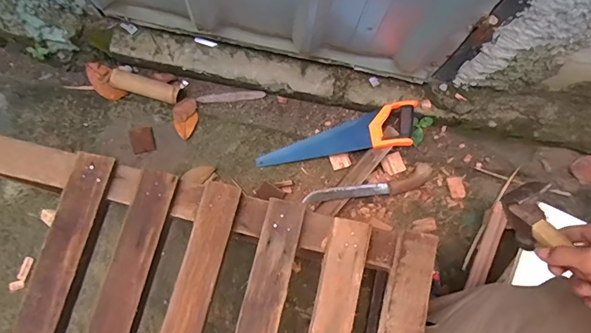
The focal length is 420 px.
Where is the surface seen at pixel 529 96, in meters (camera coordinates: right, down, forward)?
(0.608, -0.181, 1.084)

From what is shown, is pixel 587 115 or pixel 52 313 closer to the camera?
pixel 52 313

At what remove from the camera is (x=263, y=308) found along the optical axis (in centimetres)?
61.7

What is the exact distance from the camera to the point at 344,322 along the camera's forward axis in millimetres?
615

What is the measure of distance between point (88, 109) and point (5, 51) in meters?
0.296

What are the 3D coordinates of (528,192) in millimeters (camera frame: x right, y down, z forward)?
(256, 29, 459)

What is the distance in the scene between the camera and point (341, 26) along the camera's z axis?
0.946m

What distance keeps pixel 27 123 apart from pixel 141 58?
0.349m

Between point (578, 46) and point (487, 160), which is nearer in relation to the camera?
point (578, 46)

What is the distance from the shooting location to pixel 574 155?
1.140m

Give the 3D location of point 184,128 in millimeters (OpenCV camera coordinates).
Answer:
(-296, -101, 1110)

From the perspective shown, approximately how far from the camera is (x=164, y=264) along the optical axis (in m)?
1.048

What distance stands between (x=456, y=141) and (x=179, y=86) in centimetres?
77.6

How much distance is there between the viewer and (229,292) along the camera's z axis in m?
1.018

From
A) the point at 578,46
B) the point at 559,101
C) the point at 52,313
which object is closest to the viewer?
the point at 52,313

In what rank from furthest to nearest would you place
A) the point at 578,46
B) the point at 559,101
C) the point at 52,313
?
the point at 559,101 → the point at 578,46 → the point at 52,313

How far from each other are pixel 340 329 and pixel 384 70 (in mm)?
679

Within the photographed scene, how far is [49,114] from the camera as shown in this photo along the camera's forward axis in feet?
3.647

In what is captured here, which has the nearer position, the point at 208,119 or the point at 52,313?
the point at 52,313

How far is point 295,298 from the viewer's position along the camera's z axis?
1.029 m

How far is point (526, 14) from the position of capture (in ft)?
2.531

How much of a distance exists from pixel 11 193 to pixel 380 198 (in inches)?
37.32

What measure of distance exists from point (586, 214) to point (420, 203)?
445 millimetres
